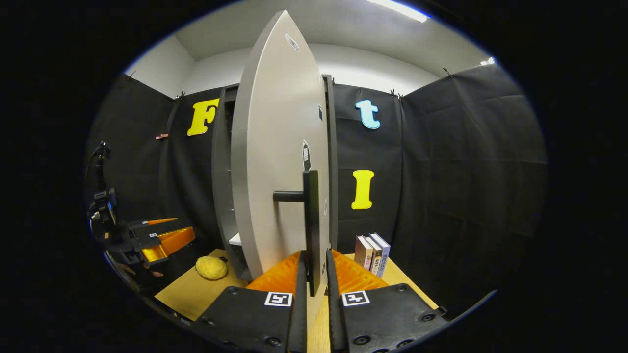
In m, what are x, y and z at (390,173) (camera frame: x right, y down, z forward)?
(0.530, -0.056, 1.016)

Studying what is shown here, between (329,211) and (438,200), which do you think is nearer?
(329,211)

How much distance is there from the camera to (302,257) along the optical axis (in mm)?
116

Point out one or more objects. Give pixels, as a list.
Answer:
- wooden table [196, 289]
- door [277, 162]

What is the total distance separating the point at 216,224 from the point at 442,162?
4.712 feet

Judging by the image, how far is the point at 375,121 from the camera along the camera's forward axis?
3.305 ft

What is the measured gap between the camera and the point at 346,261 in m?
0.109

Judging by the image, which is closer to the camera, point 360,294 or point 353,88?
point 360,294

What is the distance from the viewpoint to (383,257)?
1.678 ft

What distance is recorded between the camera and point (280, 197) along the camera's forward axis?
0.414 feet

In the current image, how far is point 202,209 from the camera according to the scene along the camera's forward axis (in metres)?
0.791

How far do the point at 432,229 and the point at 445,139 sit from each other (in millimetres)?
619

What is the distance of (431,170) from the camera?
793 mm

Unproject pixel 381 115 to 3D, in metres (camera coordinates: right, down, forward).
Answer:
(0.496, -0.547, 1.016)

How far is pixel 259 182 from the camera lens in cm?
10.7

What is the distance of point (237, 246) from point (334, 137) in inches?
20.87

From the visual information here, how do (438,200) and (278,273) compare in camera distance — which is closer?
(278,273)

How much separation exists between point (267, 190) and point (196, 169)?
0.982 meters
